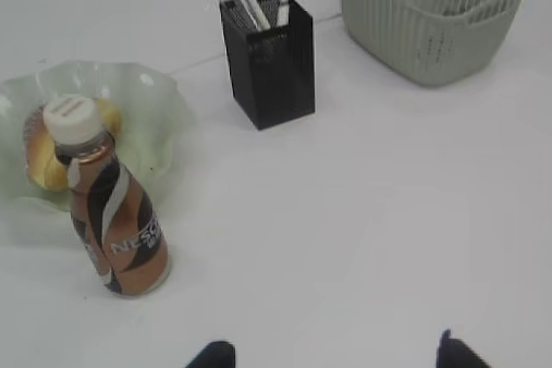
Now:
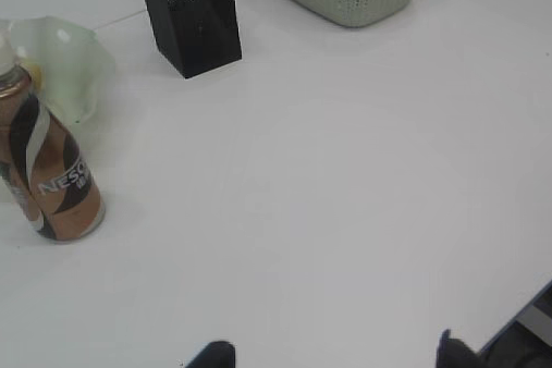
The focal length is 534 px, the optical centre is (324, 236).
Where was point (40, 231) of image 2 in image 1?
[108, 285]
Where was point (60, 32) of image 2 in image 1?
[143, 76]
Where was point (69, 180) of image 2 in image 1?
[140, 240]
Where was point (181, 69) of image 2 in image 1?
[255, 121]
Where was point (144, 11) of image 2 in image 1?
[223, 55]
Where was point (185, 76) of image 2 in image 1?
[258, 129]
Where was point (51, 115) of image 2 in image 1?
[130, 176]
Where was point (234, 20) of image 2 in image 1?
[312, 75]
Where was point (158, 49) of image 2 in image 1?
[234, 98]
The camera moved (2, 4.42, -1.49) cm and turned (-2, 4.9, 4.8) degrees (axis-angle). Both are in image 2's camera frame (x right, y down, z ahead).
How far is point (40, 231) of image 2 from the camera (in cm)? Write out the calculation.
Same point in image 1: (108, 285)
Lens distortion: small
With the camera's turn undone = (108, 285) rotated by (2, -4.9, -4.8) degrees = (58, 288)
Parallax in y = 288 - 231 = 57 px
Pixels from centre = 288 - 236 = 52 px
Depth = (focal length * move down - pixels from centre * move ahead) / parallax = (534 * 4.42 - 52 * (-1.49)) / 57 = (2360.28 - (-77.48)) / 57 = 2437.76 / 57 = 42.8 cm
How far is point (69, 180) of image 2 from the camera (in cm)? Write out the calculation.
Same point in image 1: (140, 240)
Lens distortion: small
With the camera's turn undone = (140, 240) rotated by (2, -4.9, -4.8) degrees = (88, 239)
Parallax in y = 239 - 180 = 59 px
Pixels from centre = 239 - 236 = 3 px
Depth = (focal length * move down - pixels from centre * move ahead) / parallax = (534 * 4.42 - 3 * (-1.49)) / 59 = (2360.28 - (-4.47)) / 59 = 2364.75 / 59 = 40.1 cm
